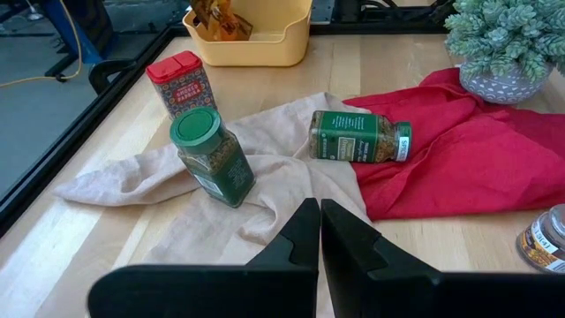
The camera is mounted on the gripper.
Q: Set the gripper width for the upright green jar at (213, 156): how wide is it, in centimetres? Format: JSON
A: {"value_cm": 5.4}
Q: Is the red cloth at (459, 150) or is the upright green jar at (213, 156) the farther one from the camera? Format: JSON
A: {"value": "red cloth"}
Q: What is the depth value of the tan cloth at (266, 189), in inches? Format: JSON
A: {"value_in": 10.9}
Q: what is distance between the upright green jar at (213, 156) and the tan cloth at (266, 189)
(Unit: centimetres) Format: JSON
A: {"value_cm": 6.4}
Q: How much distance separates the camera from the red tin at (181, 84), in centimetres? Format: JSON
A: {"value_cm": 37.2}
